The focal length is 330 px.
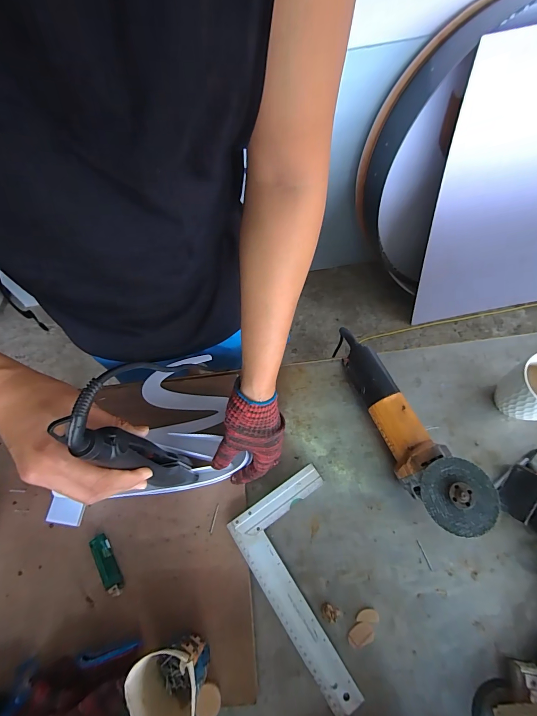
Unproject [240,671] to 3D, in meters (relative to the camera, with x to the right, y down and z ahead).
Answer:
(-0.035, 0.387, 0.404)

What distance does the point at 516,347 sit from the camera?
1.784 ft

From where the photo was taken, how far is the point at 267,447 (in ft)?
1.415

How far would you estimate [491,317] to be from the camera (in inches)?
54.01

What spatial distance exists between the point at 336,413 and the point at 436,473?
0.168 metres

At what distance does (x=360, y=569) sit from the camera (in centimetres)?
45.3

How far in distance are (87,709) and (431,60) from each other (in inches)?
56.12

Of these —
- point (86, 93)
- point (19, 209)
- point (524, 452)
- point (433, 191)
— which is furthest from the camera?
point (433, 191)

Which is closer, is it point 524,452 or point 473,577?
point 473,577

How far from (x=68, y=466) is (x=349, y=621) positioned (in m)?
0.404

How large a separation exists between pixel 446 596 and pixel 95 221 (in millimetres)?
586

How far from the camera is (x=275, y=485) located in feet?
1.636

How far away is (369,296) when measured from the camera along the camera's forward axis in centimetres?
148.0

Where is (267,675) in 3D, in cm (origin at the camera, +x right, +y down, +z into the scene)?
(-0.1, 40.2, 41.5)

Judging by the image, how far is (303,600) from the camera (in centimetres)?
43.0

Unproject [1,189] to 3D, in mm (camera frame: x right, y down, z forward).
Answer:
(-164, -104, 202)

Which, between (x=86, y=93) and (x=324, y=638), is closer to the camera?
(x=86, y=93)

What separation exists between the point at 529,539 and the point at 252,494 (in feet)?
1.269

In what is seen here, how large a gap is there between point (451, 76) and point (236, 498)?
107.8cm

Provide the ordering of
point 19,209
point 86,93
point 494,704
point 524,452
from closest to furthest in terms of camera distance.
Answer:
point 86,93
point 19,209
point 494,704
point 524,452

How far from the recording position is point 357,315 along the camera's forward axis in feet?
4.580

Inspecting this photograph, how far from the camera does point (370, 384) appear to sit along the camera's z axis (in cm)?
49.2
